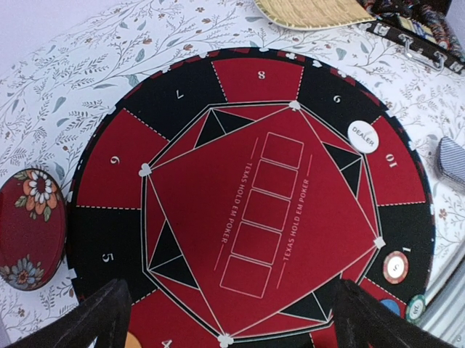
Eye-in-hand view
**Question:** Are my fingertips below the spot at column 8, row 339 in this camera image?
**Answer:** no

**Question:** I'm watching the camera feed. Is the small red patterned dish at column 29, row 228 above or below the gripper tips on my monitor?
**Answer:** above

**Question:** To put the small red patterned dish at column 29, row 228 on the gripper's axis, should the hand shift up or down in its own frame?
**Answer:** down

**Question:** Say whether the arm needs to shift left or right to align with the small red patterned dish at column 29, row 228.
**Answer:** left

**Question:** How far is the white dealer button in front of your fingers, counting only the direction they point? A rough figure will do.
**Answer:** about 0.22 m

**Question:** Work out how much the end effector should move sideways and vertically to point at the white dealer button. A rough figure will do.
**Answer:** right 0.17 m, then up 0.00 m

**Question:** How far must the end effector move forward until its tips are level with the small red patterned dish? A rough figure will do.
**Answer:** about 0.12 m

